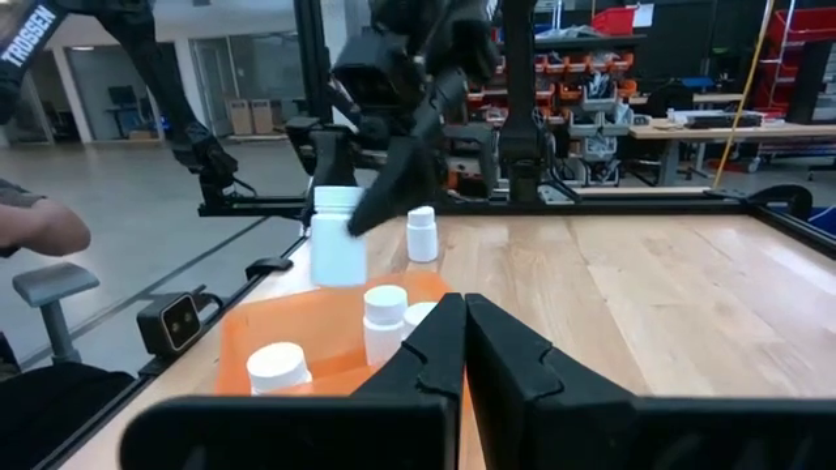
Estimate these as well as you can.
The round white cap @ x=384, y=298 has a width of 3.4 cm.
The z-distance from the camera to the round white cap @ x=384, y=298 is 35.0 cm.
